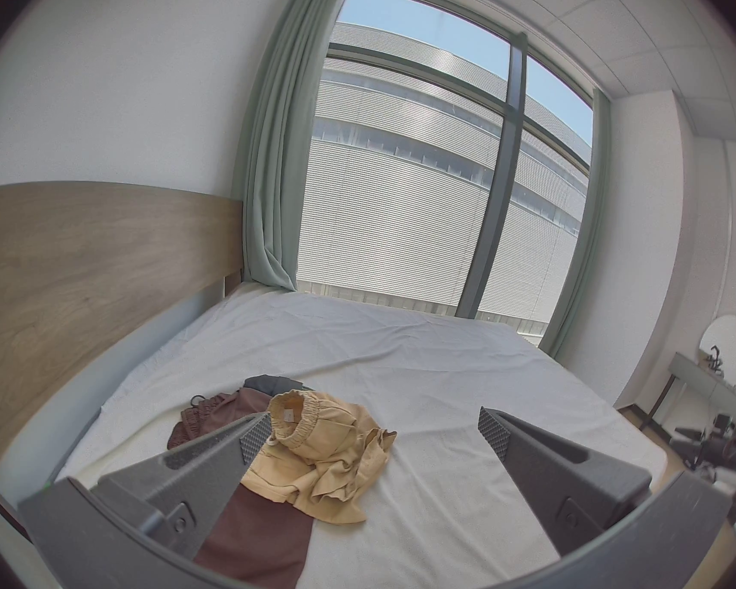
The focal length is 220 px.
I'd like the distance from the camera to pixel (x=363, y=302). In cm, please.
Close to 139.8cm.
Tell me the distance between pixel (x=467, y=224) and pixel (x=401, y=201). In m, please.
Around 0.533m, point to point.
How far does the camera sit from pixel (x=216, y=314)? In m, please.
The depth is 0.821m.
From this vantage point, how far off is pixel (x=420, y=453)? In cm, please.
It's 44.5cm away.
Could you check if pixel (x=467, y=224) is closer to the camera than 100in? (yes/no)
Yes
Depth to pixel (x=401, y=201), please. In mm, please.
Around 1375mm.
